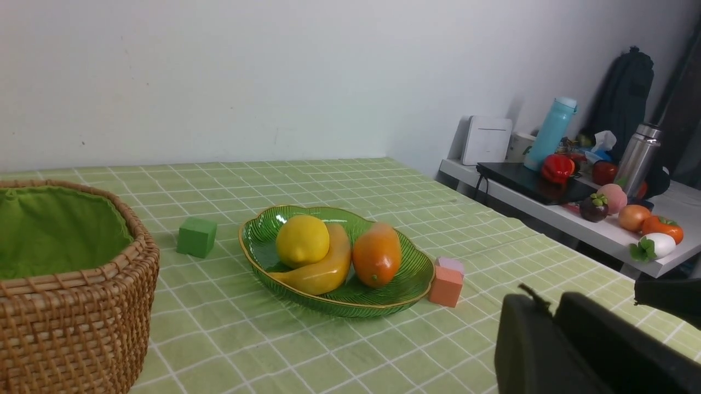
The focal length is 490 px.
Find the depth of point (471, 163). Looks like 55.2 in.
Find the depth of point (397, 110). Looks like 45.4 in.
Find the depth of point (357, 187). Looks like 38.6 in.
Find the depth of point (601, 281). Looks like 33.4 in.
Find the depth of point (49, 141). Looks like 28.4 in.
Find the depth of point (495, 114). Looks like 56.7 in.
